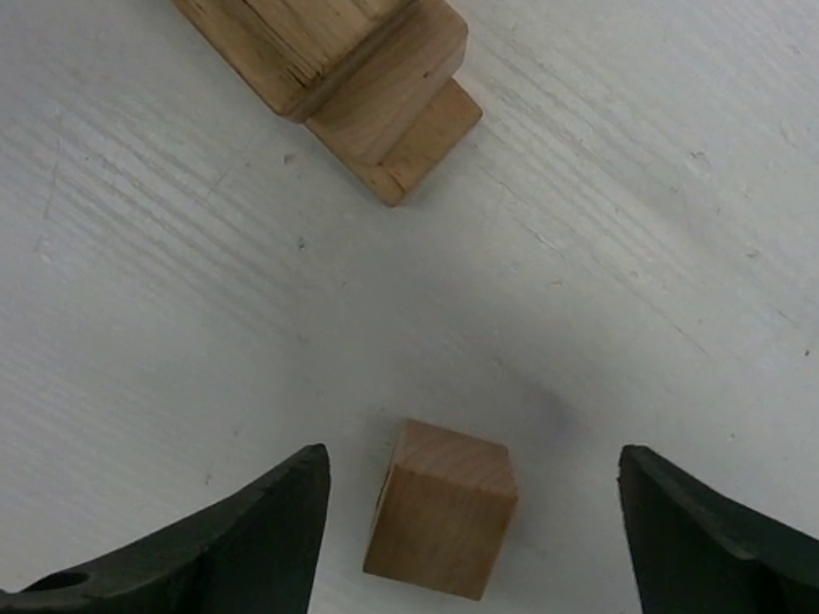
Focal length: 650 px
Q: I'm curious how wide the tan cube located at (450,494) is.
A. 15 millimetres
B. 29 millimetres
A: B. 29 millimetres
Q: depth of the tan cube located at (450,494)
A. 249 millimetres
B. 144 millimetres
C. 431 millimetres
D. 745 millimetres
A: B. 144 millimetres
